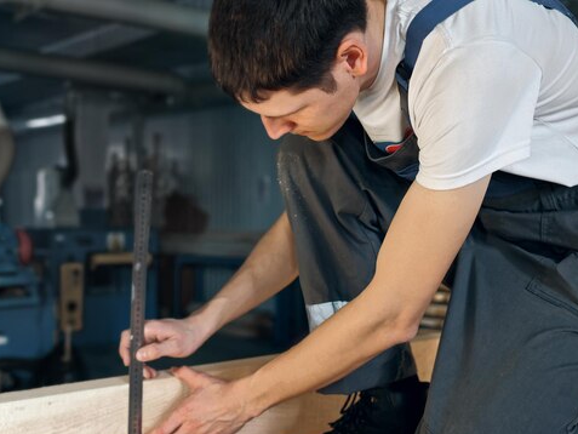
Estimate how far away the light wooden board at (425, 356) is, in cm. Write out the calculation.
Opposite edges: (432, 331), (422, 381)
Physical size: about 11.2 cm
Size in pixels = sqrt((432 - 422)^2 + (381 - 331)^2) = 51 px
Focal length: about 680 px
Distance = focal length * physical size / size in pixels = 680 * 11.2 / 51 = 149.3 cm
